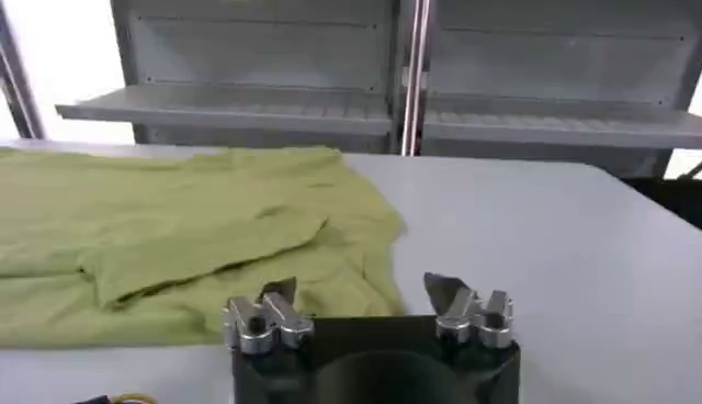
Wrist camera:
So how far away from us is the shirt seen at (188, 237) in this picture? roughly 12 inches
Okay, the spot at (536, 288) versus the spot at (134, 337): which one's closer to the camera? the spot at (134, 337)
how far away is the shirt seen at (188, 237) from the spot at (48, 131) roughly 75 inches
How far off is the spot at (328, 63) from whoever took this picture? roughly 49 inches
